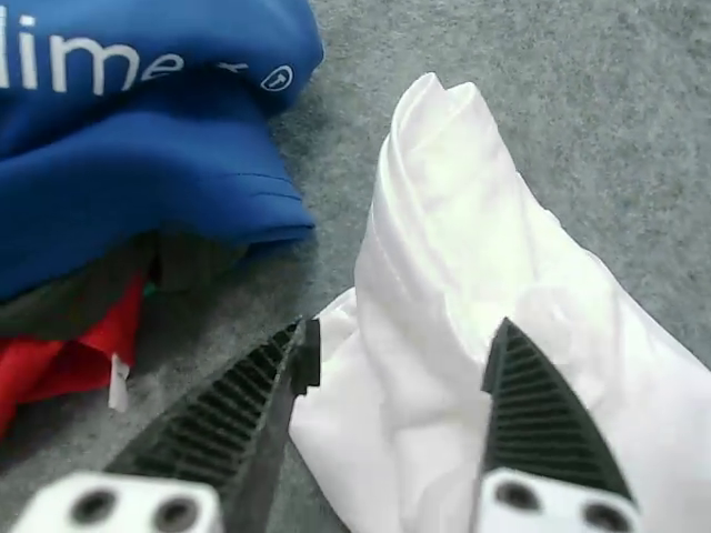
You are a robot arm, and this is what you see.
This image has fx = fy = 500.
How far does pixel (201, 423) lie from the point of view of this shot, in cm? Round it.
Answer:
9 centimeters from the camera.
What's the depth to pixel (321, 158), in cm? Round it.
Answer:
That's 20 centimeters.
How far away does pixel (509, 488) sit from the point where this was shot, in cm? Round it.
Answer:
Looks like 8 centimeters.
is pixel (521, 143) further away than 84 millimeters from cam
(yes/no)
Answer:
Yes.
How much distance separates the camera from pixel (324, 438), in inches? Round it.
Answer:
Roughly 7 inches.
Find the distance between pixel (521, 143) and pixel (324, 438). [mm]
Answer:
They're about 136 millimeters apart.
